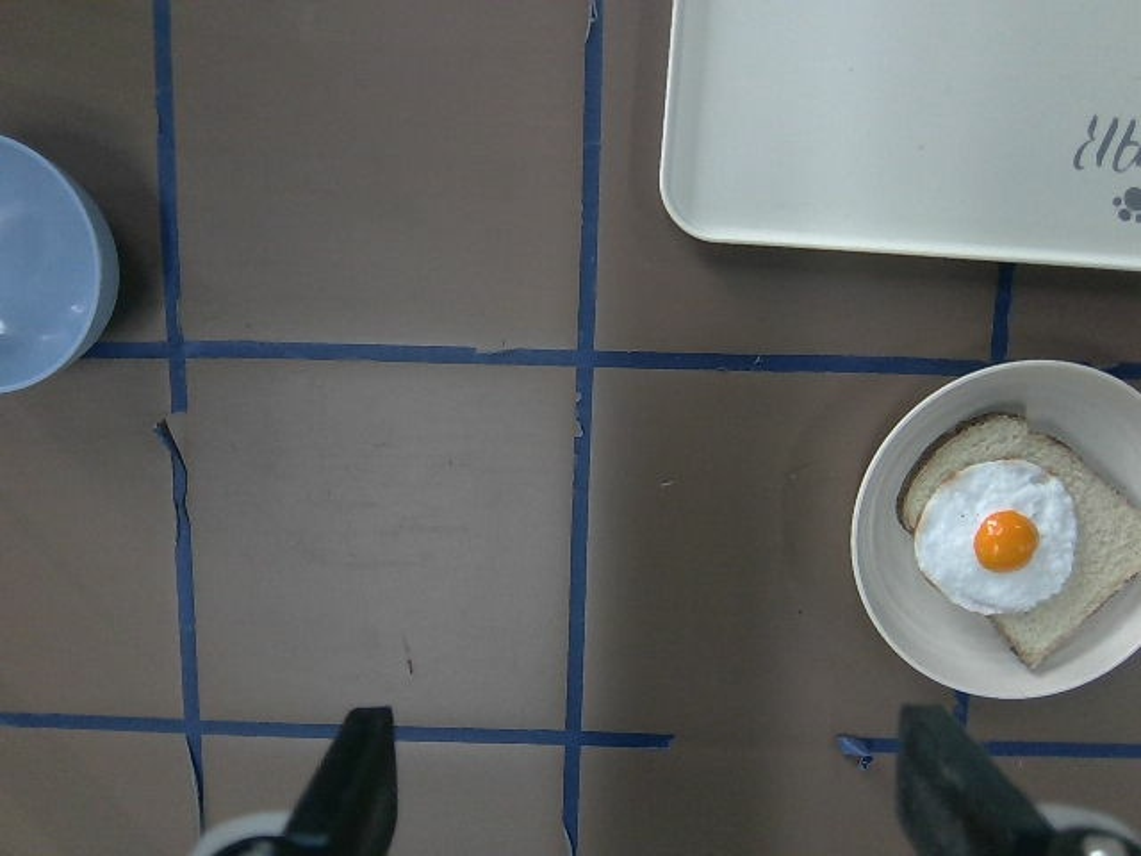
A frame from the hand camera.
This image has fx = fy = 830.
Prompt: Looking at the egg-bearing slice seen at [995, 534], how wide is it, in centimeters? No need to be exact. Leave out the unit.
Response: 9

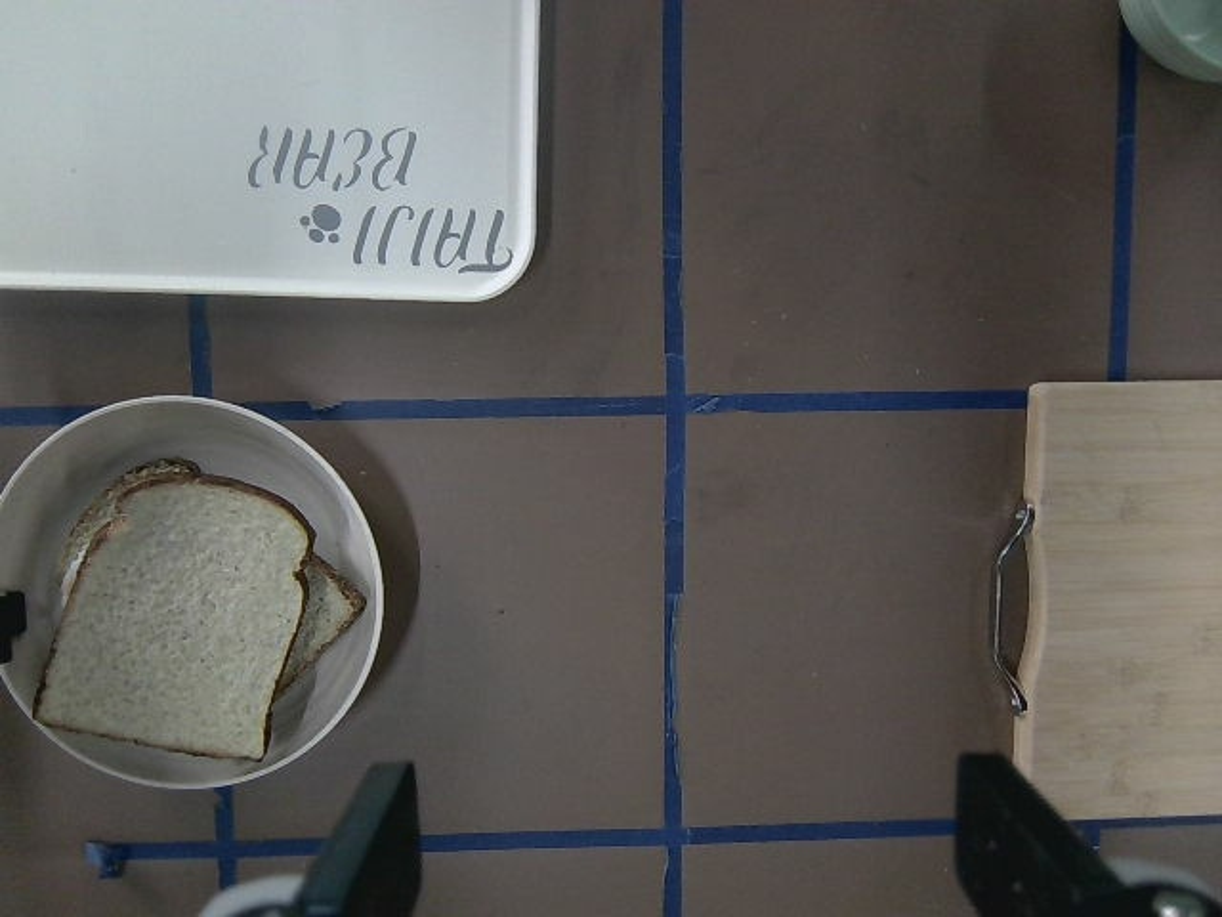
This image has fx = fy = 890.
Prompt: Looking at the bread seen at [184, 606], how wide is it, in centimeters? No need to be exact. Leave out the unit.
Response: 10

